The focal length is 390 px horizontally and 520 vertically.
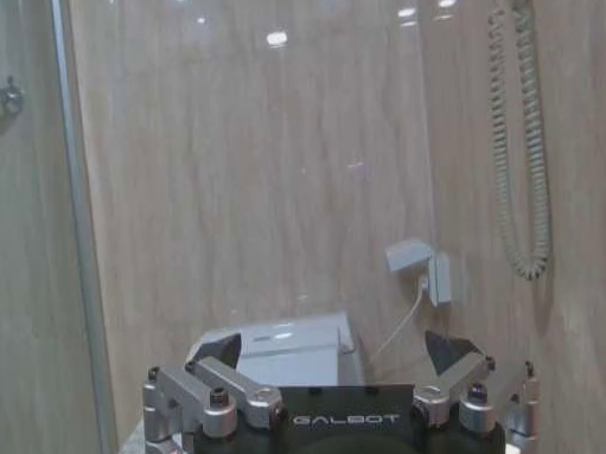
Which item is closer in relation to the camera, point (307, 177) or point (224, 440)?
point (224, 440)

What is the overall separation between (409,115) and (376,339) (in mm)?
462

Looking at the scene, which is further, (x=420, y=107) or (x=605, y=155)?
(x=420, y=107)

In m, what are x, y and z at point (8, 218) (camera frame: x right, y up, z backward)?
(-0.673, 0.014, -0.903)

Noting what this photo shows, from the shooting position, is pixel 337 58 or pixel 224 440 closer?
pixel 224 440

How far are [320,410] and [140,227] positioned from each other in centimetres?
108.3

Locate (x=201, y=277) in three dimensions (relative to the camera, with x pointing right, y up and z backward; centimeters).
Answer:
(-28.6, -10.7, -109.2)

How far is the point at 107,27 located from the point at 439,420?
1.221 meters

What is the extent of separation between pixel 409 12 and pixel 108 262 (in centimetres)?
98.2

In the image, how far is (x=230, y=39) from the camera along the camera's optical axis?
1047mm

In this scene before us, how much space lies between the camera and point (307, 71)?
3.383 feet

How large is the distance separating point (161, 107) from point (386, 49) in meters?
0.624

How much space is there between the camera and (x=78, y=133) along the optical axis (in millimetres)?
1083

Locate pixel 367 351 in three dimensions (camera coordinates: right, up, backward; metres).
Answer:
(0.176, -0.255, -1.045)

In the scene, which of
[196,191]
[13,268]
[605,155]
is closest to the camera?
[605,155]

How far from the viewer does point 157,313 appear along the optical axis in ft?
3.643

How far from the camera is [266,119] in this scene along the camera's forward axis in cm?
105.2

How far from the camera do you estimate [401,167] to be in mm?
1019

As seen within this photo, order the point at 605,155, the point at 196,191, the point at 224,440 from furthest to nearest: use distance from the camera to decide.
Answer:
the point at 196,191, the point at 605,155, the point at 224,440

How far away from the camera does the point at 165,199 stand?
109.5 centimetres

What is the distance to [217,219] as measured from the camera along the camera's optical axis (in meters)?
1.079

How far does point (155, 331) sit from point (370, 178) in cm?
68.7

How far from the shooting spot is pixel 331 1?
3.320 ft
